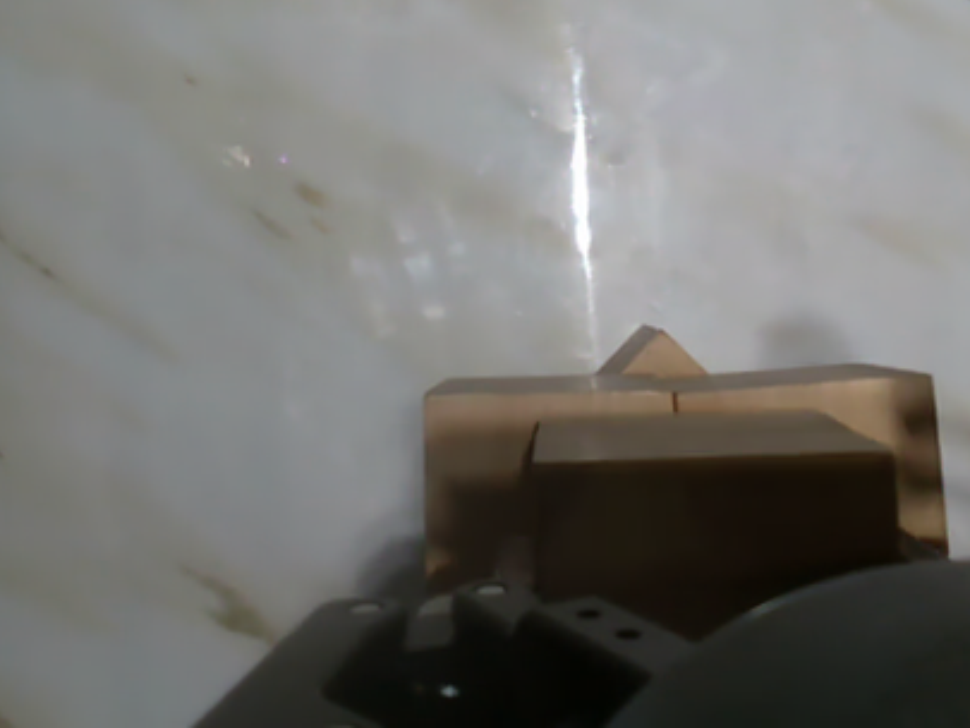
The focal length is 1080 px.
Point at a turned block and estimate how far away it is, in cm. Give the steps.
Position in the image: (710, 511)
Edges: (537, 531), (893, 518)
Apparent size = √((893 − 537)² + (531 − 518)²) = 356 px
Actual size ≈ 6.1 cm
Depth = focal length × actual size ÷ apparent size = 1080 × 6.1 ÷ 356 = 18.5 cm
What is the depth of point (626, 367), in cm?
30.9
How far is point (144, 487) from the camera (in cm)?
36.8
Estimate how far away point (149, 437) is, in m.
0.368
